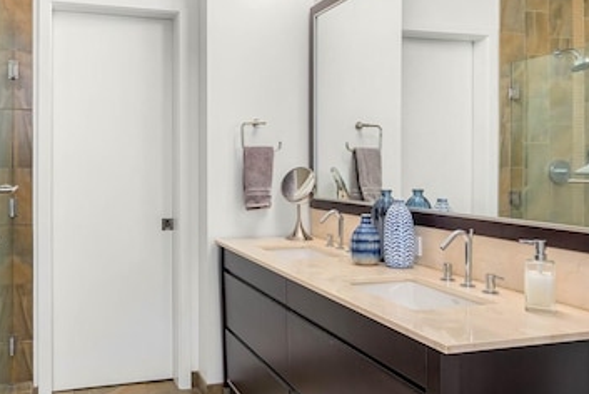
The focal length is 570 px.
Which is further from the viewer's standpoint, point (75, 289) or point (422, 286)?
point (75, 289)

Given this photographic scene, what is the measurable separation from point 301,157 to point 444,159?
1.09 metres

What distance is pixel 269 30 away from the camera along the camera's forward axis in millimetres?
3125

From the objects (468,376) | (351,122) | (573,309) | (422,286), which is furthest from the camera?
(351,122)

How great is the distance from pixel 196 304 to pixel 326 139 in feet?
3.78

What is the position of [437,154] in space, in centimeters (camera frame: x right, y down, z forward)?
(55, -17, 233)

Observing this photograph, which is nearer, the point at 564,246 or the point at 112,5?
the point at 564,246

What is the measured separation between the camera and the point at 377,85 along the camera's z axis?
2.68 meters

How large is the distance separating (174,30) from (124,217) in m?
1.12

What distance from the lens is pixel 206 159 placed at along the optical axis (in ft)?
9.82

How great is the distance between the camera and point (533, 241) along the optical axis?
1.79 m

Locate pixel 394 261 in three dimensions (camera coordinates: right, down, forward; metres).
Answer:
(0.38, 0.25, 2.30)

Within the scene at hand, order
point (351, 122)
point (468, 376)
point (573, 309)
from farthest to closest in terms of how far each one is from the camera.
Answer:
point (351, 122) → point (573, 309) → point (468, 376)

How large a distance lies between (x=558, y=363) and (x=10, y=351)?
7.94 ft

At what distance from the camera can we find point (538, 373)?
4.78ft

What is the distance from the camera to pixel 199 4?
3.12 metres

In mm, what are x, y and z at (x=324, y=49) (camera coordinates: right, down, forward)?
(151, -788, 3067)

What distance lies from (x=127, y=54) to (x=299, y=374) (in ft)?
6.71

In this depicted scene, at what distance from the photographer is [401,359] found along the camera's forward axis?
1505 mm

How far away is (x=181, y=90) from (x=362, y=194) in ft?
3.80

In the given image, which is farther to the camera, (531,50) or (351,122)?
(351,122)

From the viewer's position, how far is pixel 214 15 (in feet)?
9.80

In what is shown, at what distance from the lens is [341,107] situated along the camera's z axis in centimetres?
293
